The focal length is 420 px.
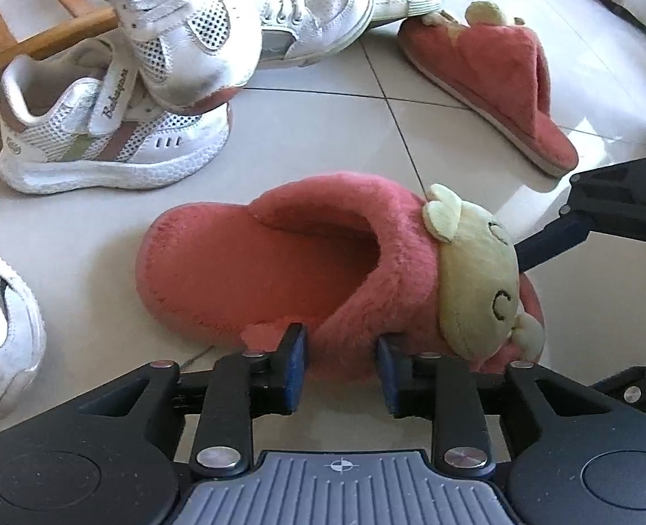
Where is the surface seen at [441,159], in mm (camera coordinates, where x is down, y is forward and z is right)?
(-85, 332, 98)

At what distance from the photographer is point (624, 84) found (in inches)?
25.02

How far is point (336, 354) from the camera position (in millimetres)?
154

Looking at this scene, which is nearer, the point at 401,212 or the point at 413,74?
the point at 401,212

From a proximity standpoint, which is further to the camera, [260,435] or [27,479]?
[260,435]

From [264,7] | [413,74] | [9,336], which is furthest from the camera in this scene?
[413,74]

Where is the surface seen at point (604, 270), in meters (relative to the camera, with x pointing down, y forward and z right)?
(0.011, 0.334, 0.266)

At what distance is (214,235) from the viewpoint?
0.667 feet

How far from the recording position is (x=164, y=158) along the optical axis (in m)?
0.23

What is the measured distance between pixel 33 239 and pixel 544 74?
464 millimetres

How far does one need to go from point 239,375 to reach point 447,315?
0.09 m

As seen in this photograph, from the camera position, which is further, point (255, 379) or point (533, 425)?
point (255, 379)

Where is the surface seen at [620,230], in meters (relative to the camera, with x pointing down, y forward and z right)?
(-0.015, 0.186, 0.161)

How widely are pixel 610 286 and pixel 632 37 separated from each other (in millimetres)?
1237

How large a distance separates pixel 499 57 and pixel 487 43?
0.057ft

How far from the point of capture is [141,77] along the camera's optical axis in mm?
206

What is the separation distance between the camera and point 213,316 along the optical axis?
18.9 centimetres

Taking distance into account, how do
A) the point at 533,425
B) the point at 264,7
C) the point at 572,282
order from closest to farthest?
the point at 533,425
the point at 264,7
the point at 572,282

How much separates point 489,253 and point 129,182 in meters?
0.20

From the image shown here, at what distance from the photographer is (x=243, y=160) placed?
275mm

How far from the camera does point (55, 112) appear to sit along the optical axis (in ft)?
0.58

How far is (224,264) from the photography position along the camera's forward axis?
0.20 meters

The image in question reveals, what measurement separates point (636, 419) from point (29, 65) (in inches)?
12.01
